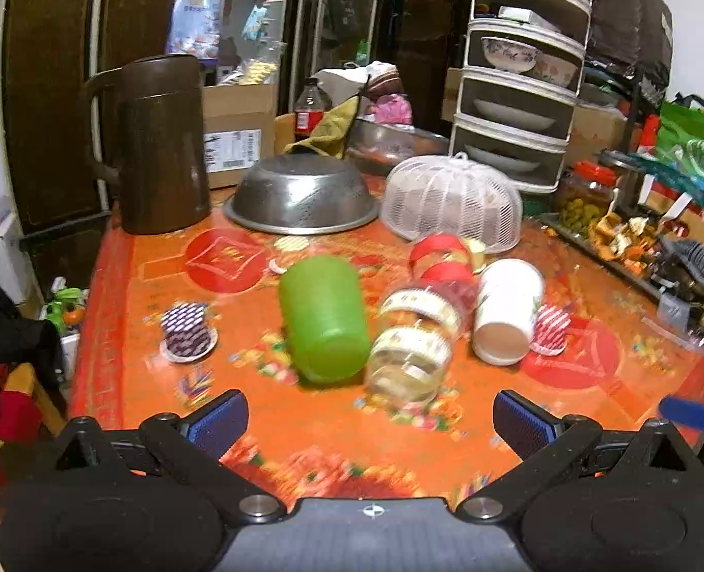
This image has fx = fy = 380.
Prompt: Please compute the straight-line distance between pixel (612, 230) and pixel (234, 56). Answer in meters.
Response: Approx. 1.037 m.

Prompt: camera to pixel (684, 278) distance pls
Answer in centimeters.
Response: Approx. 41.7 cm.

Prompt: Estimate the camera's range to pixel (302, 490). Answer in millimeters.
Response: Approx. 210 mm.

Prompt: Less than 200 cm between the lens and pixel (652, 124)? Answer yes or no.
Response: Yes.

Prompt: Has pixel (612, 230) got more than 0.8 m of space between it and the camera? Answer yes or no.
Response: No.

